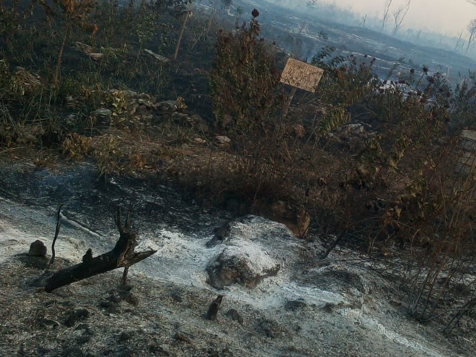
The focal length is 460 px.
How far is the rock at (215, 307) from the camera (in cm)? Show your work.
Edges: (219, 294), (209, 320)
Real span ≈ 16.9 cm
Apparent span = √((219 − 209)² + (320 − 294)²) = 28 px
Depth = focal length × real span / apparent span = 460 × 16.9 / 28 = 277.6 cm
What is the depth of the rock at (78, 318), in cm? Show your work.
Edges: (63, 324), (88, 310)
Real span ≈ 13.6 cm
Apparent span = √((88 − 63)² + (324 − 310)²) = 29 px
Depth = focal length × real span / apparent span = 460 × 13.6 / 29 = 215.7 cm
